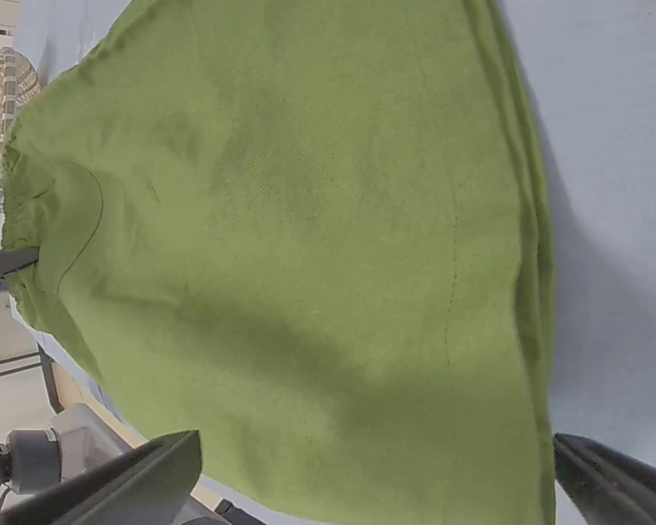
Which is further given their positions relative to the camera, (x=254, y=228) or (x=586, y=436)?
(x=254, y=228)

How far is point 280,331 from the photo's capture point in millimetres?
154

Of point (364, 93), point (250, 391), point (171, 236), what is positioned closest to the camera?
point (364, 93)

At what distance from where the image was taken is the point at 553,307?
9.8 cm

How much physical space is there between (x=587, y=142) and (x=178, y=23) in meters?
0.20

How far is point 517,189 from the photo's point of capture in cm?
10.1

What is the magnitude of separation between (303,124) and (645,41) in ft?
0.39

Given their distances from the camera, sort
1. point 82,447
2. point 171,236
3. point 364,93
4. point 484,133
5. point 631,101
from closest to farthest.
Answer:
point 631,101
point 484,133
point 364,93
point 171,236
point 82,447

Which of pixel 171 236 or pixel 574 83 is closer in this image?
pixel 574 83

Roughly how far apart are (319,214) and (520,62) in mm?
86

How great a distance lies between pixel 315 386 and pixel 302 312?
0.03m

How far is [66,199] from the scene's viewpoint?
321 mm

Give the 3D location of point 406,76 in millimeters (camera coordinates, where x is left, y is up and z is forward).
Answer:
(-26, 63, 120)

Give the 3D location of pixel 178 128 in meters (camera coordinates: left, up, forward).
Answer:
(0.080, 0.070, 0.191)

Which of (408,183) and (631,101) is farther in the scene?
(408,183)

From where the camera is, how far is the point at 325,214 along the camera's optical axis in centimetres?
14.1

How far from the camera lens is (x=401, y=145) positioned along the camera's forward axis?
0.403ft

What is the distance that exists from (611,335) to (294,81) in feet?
0.47

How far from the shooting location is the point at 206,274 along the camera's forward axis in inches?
7.34

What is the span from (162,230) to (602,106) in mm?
213

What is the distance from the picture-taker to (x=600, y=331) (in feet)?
0.29

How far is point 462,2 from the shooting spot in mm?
105

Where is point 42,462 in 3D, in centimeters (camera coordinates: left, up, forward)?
(36.2, -24.9, 39.2)
